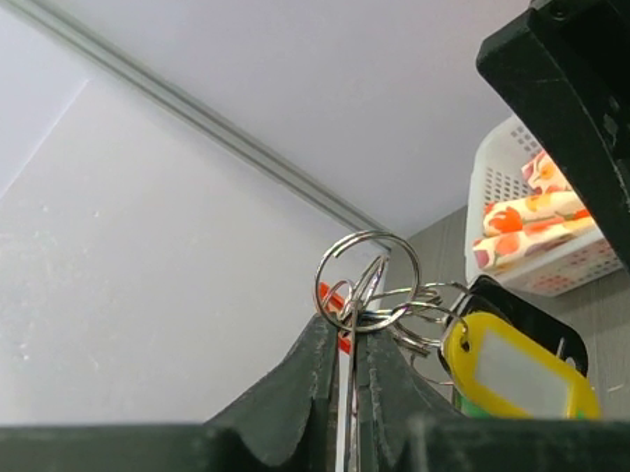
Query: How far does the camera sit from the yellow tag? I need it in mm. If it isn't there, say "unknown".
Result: 137
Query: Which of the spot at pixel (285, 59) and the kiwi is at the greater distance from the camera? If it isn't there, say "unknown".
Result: unknown
